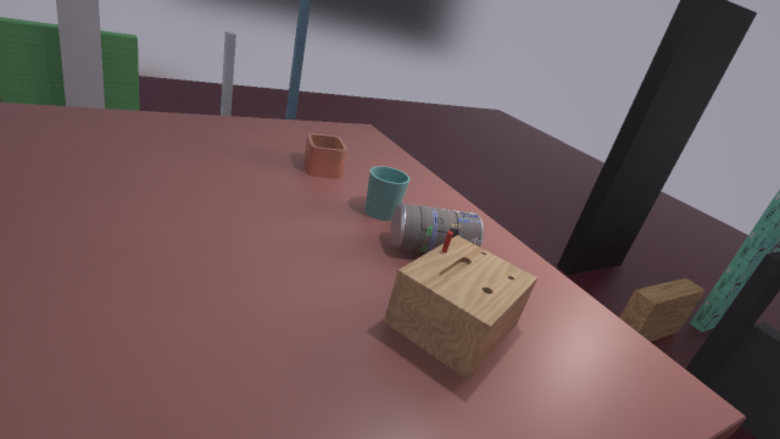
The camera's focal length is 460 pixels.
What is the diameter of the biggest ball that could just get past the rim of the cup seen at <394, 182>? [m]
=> 0.058
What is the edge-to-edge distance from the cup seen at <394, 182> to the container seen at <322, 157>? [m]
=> 0.099
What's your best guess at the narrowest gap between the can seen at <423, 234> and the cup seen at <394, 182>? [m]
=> 0.038
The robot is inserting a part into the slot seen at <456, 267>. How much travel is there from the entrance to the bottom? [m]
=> 0.006
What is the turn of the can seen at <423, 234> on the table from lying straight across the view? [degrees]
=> 9
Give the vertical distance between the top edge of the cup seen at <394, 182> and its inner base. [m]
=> 0.063
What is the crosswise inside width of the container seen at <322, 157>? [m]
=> 0.054
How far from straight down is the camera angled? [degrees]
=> 63
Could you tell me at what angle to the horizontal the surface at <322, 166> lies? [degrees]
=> 90
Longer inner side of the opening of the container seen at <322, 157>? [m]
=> 0.064
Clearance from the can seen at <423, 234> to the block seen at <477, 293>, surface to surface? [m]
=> 0.042
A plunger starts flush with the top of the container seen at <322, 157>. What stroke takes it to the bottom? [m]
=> 0.049
